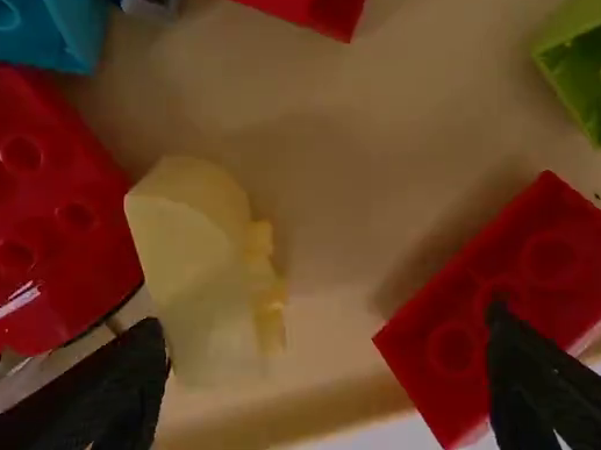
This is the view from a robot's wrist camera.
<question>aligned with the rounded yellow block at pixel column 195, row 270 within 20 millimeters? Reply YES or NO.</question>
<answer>NO</answer>
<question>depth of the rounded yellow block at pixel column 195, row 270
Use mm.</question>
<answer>93 millimeters</answer>
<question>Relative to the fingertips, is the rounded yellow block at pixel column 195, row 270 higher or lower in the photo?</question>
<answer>higher</answer>
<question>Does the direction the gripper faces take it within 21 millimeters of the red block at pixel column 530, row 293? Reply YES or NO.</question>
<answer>NO</answer>
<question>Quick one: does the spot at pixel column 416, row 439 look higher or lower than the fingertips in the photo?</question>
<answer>lower</answer>
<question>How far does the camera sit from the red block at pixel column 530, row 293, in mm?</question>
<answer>106 millimeters</answer>
